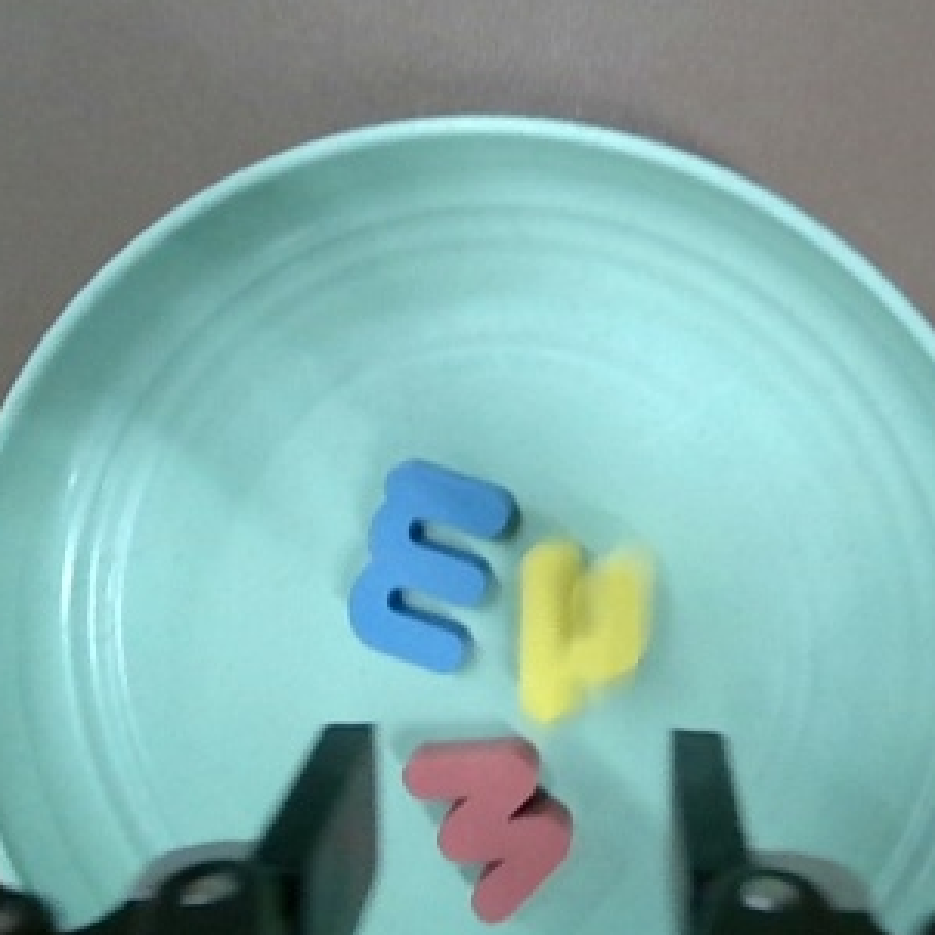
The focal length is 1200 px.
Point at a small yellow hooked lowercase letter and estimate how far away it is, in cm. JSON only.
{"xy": [580, 630], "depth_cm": 22.7}
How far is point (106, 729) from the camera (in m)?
0.239
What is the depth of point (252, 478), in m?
0.236
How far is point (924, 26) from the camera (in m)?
0.222
